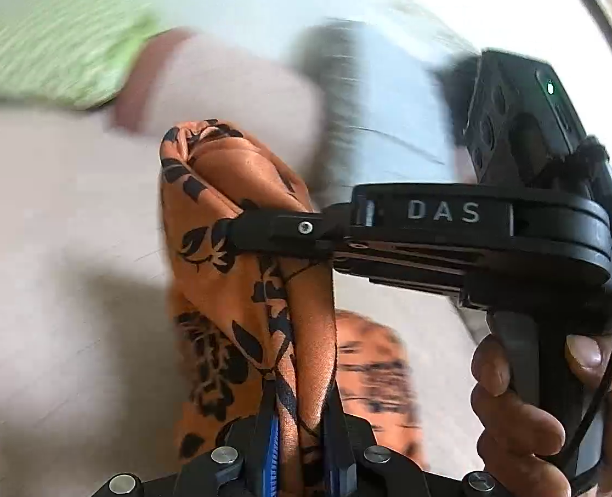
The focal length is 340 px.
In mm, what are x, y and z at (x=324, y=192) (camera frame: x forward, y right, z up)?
(695, 39, 117)

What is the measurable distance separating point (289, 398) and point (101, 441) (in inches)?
8.70

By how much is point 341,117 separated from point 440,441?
634 mm

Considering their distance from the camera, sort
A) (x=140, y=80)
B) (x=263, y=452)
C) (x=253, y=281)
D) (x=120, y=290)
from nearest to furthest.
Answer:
(x=263, y=452), (x=253, y=281), (x=120, y=290), (x=140, y=80)

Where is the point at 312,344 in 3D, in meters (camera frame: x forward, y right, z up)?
(0.105, 0.002, -0.030)

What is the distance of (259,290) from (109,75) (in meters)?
0.615

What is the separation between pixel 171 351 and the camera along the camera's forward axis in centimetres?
30.7

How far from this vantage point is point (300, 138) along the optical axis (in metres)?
0.704

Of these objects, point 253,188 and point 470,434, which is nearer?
point 253,188

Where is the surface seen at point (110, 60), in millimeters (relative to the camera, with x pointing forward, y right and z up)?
(487, -356, 370)

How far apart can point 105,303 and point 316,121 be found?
0.578 metres

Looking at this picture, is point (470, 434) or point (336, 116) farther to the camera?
point (336, 116)

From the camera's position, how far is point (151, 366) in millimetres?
282

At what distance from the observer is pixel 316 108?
0.712m

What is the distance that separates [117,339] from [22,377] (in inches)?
4.17

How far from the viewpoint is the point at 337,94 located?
72.0cm

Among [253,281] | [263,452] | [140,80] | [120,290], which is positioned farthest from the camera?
[140,80]

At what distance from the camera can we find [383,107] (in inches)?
27.95

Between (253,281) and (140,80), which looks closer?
(253,281)

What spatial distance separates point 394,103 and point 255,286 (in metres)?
0.748

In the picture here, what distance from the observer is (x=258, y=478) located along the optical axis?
64 millimetres

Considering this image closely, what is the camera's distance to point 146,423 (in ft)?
0.782

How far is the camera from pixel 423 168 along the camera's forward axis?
0.751 metres
